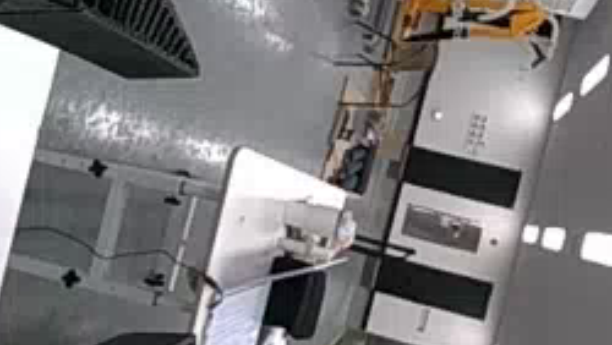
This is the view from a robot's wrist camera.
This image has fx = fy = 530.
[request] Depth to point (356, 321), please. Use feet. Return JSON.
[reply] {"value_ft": 27.5}
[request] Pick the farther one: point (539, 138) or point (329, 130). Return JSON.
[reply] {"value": "point (539, 138)"}
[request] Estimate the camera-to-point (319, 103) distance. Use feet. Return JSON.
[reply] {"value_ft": 13.5}
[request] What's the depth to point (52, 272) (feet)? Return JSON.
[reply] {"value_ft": 4.4}
